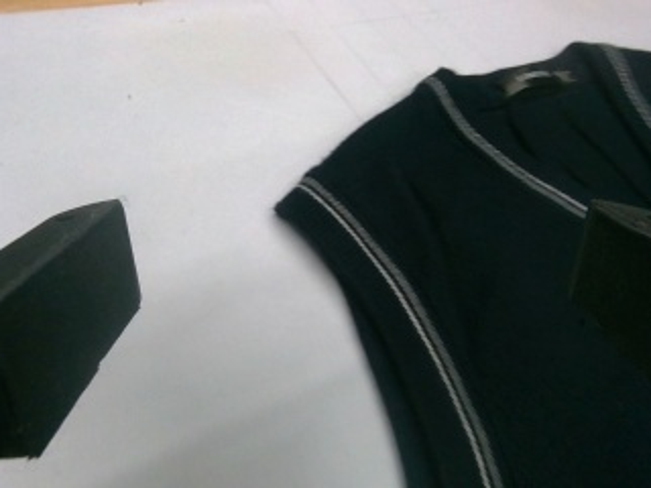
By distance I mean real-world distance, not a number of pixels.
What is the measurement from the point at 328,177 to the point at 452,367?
0.10 meters

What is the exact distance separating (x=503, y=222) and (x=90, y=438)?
0.19m

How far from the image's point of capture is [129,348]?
0.16 m

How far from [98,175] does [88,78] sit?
0.229 feet

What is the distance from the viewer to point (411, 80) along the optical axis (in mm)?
280

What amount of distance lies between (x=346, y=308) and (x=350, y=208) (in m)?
0.05

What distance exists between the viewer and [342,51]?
28.3 cm

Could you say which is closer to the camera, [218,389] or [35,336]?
[35,336]

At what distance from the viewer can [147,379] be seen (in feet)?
0.50

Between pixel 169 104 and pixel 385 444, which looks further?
pixel 169 104

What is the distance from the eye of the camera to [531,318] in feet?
0.61

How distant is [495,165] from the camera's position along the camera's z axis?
238 millimetres

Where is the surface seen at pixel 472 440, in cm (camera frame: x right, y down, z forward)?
(5.1, 6.8, 15.2)

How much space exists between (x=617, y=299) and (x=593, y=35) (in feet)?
1.24

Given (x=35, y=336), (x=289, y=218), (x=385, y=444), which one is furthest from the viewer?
(x=289, y=218)

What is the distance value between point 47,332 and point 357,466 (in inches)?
4.46

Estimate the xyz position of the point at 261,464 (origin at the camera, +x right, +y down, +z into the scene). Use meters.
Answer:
(-0.021, 0.072, 0.143)

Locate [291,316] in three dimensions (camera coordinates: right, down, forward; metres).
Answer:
(-0.013, 0.028, 0.173)

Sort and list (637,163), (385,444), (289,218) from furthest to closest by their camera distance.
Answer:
(637,163)
(289,218)
(385,444)

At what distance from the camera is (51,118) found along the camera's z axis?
20.9cm

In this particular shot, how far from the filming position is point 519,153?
24.8 cm

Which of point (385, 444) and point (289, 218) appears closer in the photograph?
point (385, 444)

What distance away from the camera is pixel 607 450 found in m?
0.16
